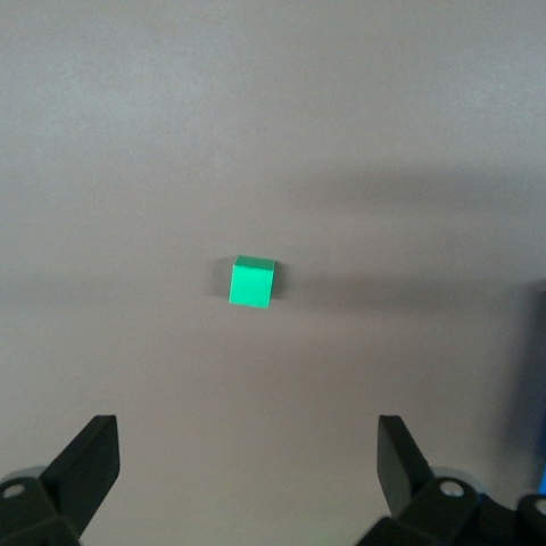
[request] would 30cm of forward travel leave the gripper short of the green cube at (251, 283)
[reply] No.
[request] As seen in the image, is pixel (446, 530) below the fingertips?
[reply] Yes.
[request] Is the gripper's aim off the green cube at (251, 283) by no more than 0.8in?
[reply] No.
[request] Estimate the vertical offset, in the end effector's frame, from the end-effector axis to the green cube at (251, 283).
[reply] 3.8cm up.
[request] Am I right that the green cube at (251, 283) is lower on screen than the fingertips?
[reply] No.
